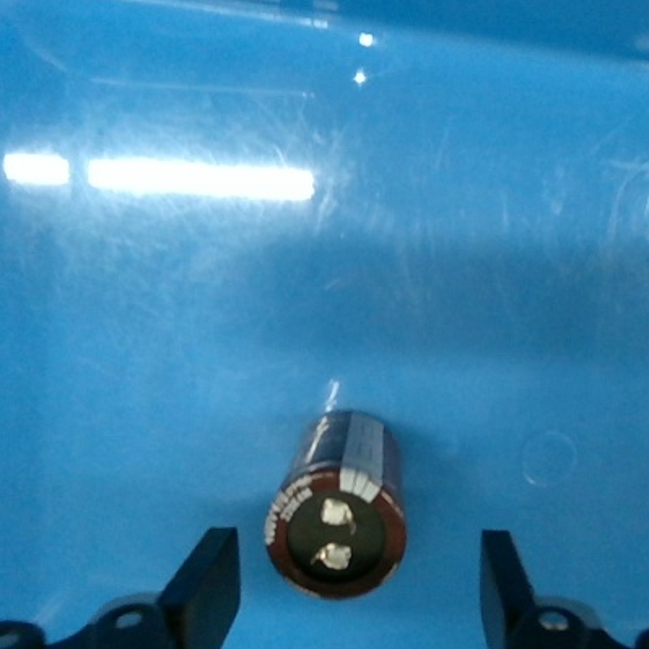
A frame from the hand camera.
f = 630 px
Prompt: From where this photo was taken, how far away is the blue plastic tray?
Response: Around 17.0 cm.

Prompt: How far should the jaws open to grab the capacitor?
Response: Around 2.7 cm.

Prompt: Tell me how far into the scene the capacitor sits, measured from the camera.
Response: Around 13.4 cm.

